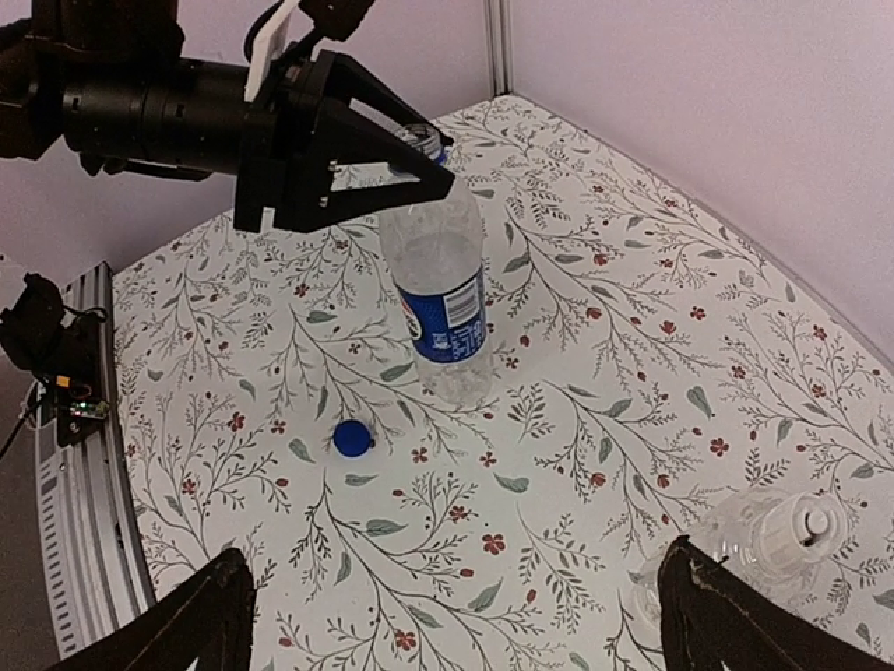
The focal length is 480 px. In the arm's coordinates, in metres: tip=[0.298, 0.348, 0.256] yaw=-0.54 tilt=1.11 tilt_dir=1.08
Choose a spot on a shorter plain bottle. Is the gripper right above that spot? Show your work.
Shorter plain bottle: pixel (755, 548)
Spot straight below the gripper: (492, 628)
Gap right in the picture ≈ 0.120 m
Gap up in the picture ≈ 0.009 m
Picture right, in the arm's axes = (cos(yaw), sin(yaw)) = (cos(-0.54), sin(-0.54)) = (0.858, -0.514)
Picture up, in the arm's axes = (-sin(yaw), cos(yaw)) = (0.514, 0.858)
Move = gap right × picture right + gap up × picture up = 0.120 × (0.858, -0.514) + 0.009 × (0.514, 0.858) = (0.108, -0.054) m
Target = tip + move = (0.298, 0.348) + (0.108, -0.054) = (0.406, 0.294) m
Length of the move = √(0.108² + (-0.054)²) = 0.121 m
Lined up (within 0.02 m)? 0.121 ≥ 0.02, so no
